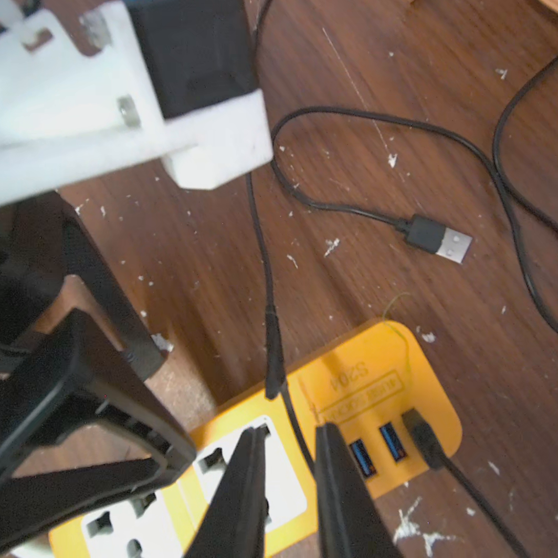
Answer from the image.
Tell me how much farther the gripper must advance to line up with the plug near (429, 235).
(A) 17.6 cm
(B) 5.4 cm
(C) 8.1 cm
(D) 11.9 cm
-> (C) 8.1 cm
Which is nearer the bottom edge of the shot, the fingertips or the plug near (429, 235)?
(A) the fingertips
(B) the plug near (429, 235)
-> (A) the fingertips
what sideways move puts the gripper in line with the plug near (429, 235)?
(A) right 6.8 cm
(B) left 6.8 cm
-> (A) right 6.8 cm
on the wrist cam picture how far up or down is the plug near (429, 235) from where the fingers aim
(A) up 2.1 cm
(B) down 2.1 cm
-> (A) up 2.1 cm
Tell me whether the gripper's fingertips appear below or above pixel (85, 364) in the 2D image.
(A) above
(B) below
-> (B) below
